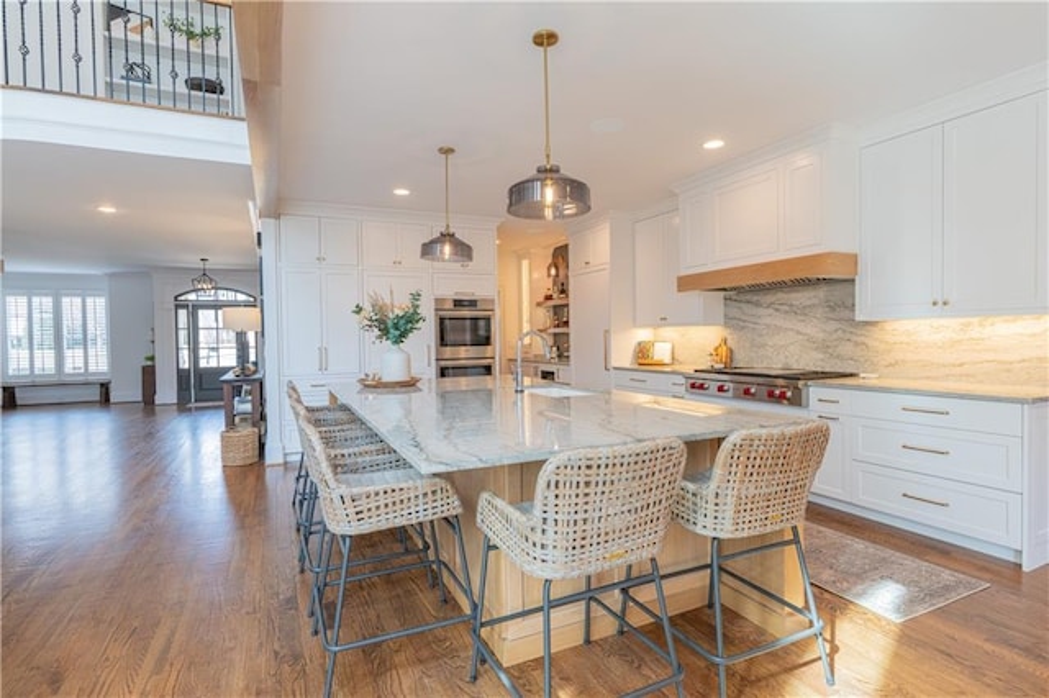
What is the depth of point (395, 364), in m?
3.597
